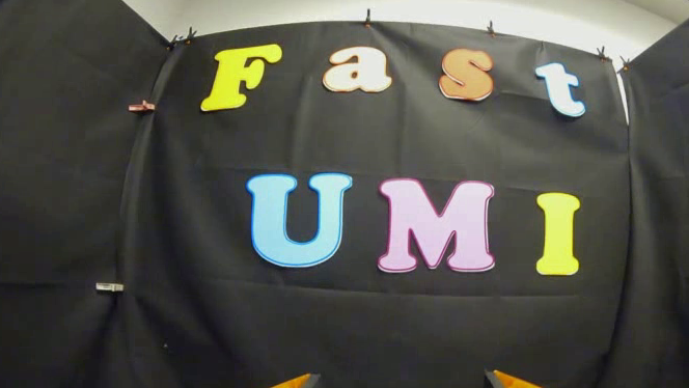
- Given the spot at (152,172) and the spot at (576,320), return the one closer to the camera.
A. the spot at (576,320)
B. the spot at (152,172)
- A
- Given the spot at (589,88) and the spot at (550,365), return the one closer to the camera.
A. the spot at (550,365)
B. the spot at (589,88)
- A
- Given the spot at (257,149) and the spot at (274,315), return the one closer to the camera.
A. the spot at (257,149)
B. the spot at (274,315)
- B
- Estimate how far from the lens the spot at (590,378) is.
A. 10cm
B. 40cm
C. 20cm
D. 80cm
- D
